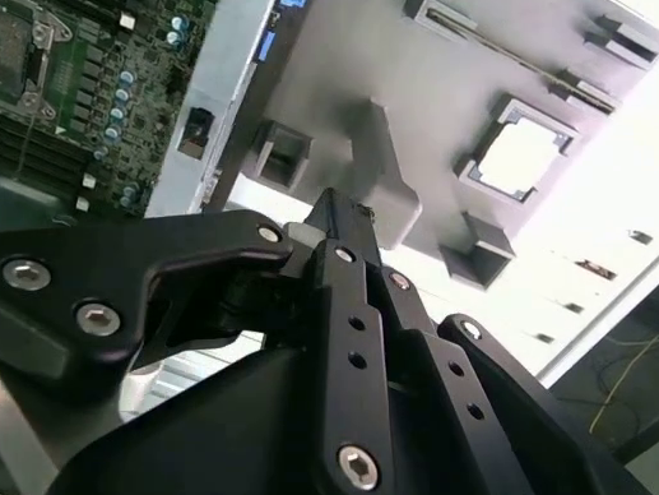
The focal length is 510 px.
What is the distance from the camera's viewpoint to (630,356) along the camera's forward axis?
1567 mm

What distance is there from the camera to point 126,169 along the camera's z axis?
35.7 centimetres

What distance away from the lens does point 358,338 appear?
8.9 centimetres

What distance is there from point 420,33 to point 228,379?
0.298 m

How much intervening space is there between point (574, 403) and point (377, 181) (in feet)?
5.695

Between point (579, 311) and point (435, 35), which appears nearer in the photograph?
point (435, 35)

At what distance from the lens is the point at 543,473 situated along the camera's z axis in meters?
0.096

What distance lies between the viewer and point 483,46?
32.4cm

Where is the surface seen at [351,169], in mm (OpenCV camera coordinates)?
(16, -57, 369)

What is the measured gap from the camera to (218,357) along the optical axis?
46.7 centimetres

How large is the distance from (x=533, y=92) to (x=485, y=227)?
0.326 ft

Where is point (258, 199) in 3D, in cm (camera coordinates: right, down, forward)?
(-5.5, -3.7, 38.7)

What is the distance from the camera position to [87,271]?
7.6 cm

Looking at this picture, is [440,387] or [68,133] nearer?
[440,387]

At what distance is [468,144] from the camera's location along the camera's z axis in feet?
1.178

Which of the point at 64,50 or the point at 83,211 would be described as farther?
the point at 83,211

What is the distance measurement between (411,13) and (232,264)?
268mm
